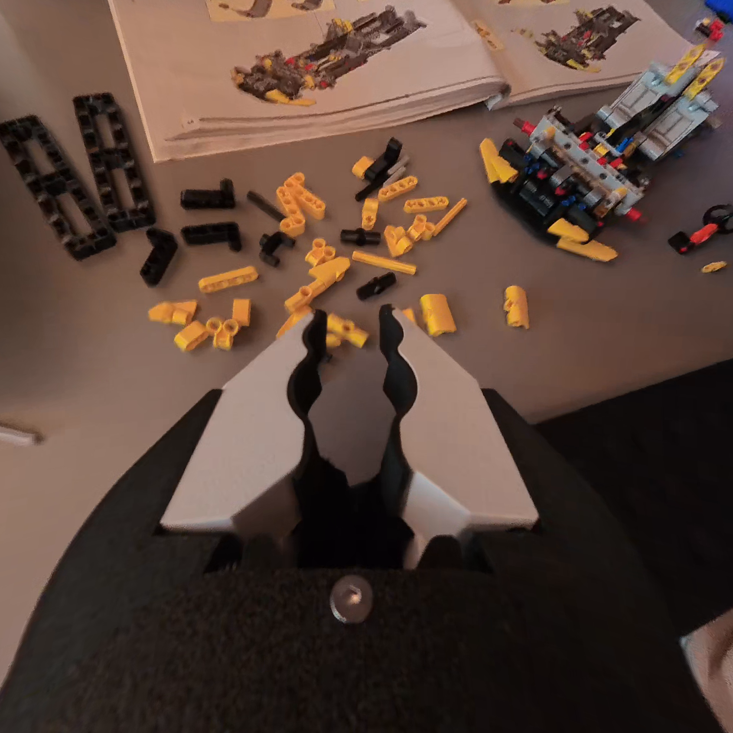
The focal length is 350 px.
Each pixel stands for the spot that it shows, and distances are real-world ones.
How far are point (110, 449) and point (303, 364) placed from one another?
0.12 meters

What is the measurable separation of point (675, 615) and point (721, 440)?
9.0 centimetres

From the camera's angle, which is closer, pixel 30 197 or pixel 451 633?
pixel 451 633

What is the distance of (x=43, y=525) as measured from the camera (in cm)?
14.4

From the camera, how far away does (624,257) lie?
0.25 m

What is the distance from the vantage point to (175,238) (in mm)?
191

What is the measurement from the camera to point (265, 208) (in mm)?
209

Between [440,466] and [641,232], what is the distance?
0.29 m

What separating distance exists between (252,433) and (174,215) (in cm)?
18.4

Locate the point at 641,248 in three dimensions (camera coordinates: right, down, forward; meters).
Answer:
(0.196, -0.085, 0.253)

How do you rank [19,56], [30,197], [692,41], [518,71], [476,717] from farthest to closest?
[692,41]
[518,71]
[19,56]
[30,197]
[476,717]

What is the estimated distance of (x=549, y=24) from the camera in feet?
1.08

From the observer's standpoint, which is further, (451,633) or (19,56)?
(19,56)

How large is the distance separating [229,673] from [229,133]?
0.914 ft

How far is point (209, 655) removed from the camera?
45 millimetres

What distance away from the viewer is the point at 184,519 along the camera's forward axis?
6.4 cm

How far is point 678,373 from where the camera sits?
221 millimetres

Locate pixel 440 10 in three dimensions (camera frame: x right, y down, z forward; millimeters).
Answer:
(60, -293, 278)

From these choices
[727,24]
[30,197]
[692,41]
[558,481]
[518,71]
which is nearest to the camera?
[558,481]

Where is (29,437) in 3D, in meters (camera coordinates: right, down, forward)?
(-0.148, 0.031, 0.149)

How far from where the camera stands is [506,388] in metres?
0.20

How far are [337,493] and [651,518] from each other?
14.4 cm

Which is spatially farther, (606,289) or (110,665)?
(606,289)
